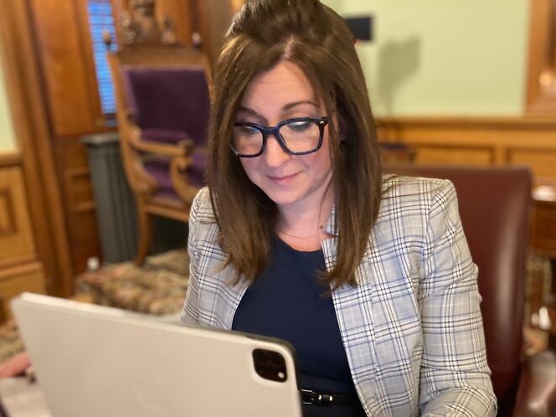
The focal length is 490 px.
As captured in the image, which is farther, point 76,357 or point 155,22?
point 155,22

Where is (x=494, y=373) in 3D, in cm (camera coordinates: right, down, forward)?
(39, 30, 91)

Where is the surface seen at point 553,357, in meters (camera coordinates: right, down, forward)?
(0.49, 0.26, 0.90)

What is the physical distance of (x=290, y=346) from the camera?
0.38m

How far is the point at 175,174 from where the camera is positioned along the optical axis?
2.25 metres

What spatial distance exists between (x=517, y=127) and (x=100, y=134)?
8.73 ft

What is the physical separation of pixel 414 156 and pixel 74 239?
7.43 ft

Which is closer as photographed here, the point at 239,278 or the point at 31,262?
the point at 239,278

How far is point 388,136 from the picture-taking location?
4001mm

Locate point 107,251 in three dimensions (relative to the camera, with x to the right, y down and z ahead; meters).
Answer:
(-1.03, 0.26, 2.95)

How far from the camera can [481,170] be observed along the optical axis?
0.97 m

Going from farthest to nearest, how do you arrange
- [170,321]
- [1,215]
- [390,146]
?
1. [390,146]
2. [1,215]
3. [170,321]

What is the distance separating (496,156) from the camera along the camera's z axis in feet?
11.3

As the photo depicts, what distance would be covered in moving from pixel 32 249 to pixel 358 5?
2929 millimetres

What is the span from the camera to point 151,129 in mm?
2486

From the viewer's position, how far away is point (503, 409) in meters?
0.87

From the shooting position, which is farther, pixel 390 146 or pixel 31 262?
pixel 390 146

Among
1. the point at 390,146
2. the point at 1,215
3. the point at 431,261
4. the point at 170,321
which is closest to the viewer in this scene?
the point at 170,321

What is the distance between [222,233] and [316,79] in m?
0.32

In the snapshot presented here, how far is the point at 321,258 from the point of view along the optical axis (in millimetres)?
819

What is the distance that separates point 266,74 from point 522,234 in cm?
56

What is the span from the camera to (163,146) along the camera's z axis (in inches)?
89.1

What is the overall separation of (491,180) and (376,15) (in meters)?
3.20
